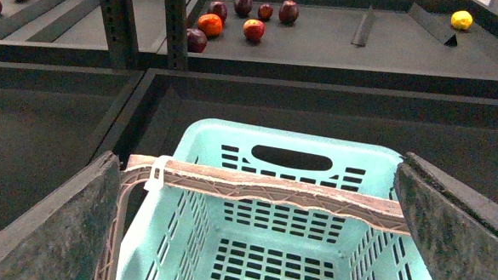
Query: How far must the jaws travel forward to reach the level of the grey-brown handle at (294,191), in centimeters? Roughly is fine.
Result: 9 cm or so.
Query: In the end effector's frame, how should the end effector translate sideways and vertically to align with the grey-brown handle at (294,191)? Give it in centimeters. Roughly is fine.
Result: Shift 4 cm to the right and 11 cm down.
